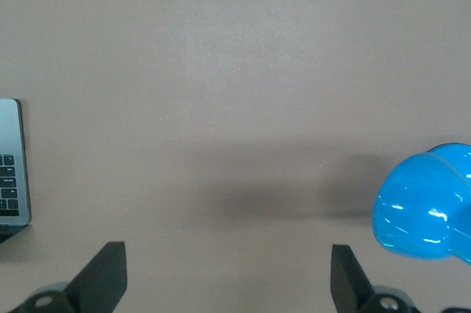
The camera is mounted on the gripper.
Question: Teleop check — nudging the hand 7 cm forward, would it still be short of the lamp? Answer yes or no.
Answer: yes

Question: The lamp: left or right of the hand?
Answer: right

